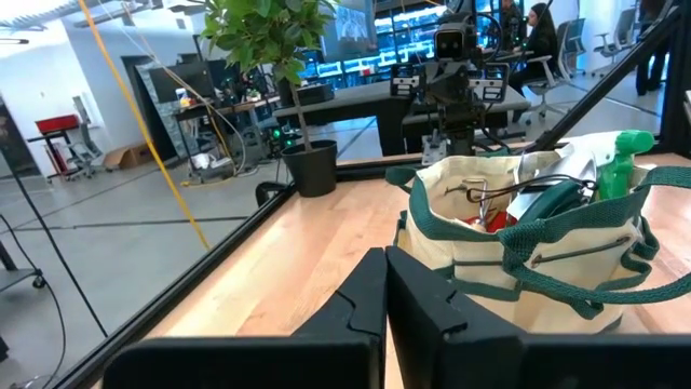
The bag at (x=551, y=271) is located 6.1 inches from the end effector's fingertips.
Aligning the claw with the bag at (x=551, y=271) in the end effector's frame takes 4.5 inches right and 2.3 inches down.
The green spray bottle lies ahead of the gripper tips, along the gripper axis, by 4.7 inches.
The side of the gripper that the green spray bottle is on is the right.
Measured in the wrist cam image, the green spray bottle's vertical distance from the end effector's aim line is 0.6 inches up.
